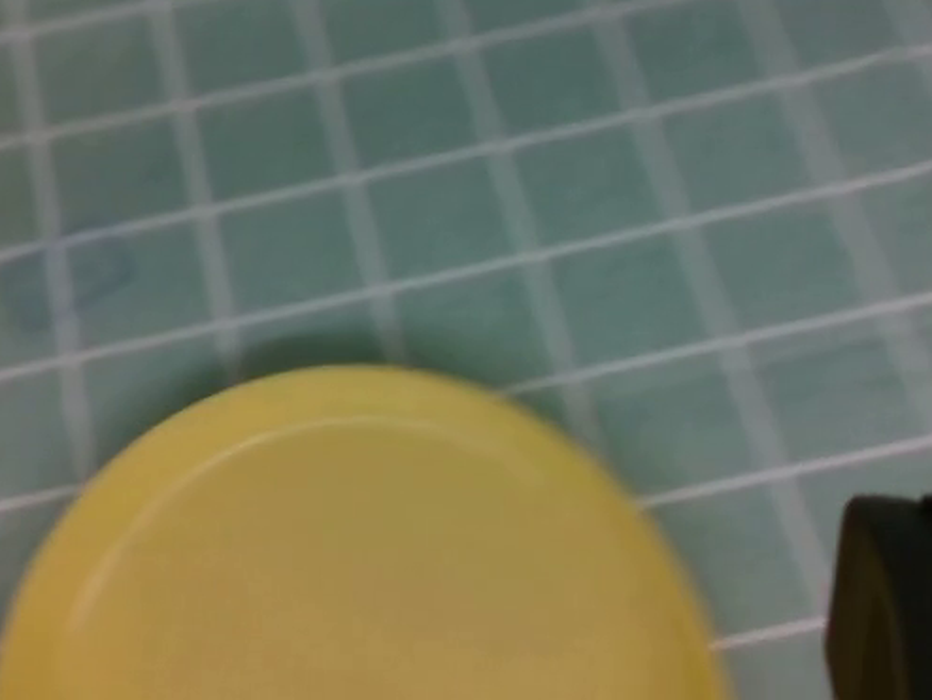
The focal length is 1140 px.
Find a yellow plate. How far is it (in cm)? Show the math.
Position in the image: (349, 550)
Edge pixels: (51, 533), (657, 533)
Apparent size = 657 - 51 = 606 px
Physical size ≈ 17.6 cm
Depth = focal length · physical size / apparent size = 1140 · 17.6 / 606 = 33.1 cm
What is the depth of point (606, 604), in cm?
33.6
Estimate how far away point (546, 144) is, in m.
0.40
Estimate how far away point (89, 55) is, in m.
0.42
